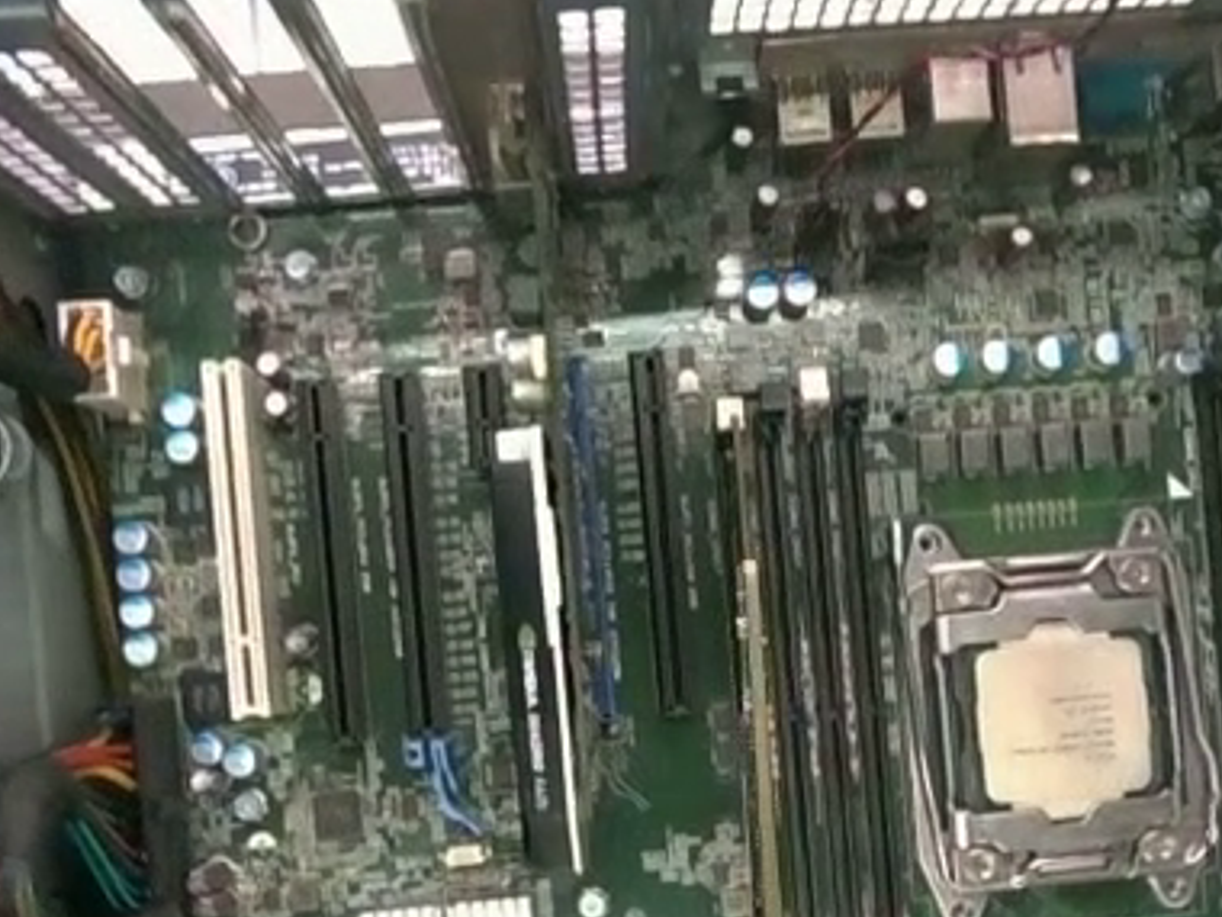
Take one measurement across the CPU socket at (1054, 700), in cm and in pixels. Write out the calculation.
Actual size: about 8.2 cm
Opposite edges: (1040, 555), (1073, 879)
Size in the image = sqrt((1073 - 1040)^2 + (879 - 555)^2) = 326 px
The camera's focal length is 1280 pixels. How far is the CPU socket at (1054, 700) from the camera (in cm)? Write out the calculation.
Distance from the camera = focal length * actual size / size in the image = 1280 * 8.2 / 326 = 32.2 cm
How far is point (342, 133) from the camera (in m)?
0.274
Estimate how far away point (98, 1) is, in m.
0.213
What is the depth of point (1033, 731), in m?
0.319
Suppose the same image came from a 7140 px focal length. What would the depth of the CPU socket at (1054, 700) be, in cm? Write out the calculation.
Distance from the camera = focal length * actual size / size in the image = 7140 * 8.2 / 326 = 179.6 cm
